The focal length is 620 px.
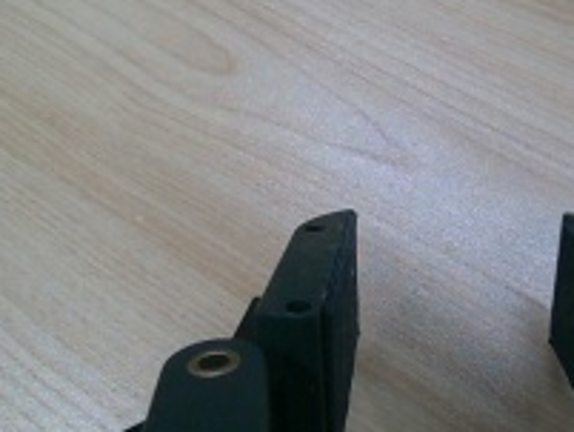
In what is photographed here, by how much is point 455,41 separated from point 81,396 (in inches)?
4.18

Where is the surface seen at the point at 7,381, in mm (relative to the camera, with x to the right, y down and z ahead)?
(-50, 31, 125)

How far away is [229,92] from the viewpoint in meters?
0.15

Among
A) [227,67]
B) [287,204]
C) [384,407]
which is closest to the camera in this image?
[384,407]

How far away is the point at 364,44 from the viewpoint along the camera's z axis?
0.14 metres

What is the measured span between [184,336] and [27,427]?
0.102ft

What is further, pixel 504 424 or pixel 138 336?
pixel 138 336

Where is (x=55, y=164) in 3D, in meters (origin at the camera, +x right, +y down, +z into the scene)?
(-0.049, -0.011, 0.147)

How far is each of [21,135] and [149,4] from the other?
44 mm

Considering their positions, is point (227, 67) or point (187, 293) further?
point (227, 67)

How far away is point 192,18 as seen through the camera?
6.27 inches

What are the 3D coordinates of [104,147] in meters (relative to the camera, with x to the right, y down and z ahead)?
(-0.038, -0.015, 0.146)

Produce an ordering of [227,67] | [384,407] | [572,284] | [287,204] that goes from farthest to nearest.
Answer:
[227,67] > [287,204] > [384,407] > [572,284]

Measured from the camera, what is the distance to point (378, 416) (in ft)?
0.34

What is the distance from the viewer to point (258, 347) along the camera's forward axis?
61 millimetres

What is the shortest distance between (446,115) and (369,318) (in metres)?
0.05

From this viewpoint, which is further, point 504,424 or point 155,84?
point 155,84

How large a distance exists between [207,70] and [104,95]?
0.078 feet

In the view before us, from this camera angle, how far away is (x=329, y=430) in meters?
0.07

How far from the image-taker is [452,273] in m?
0.11

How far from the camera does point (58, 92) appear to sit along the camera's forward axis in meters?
0.16

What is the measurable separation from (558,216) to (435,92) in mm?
39

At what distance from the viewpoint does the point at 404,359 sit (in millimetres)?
108
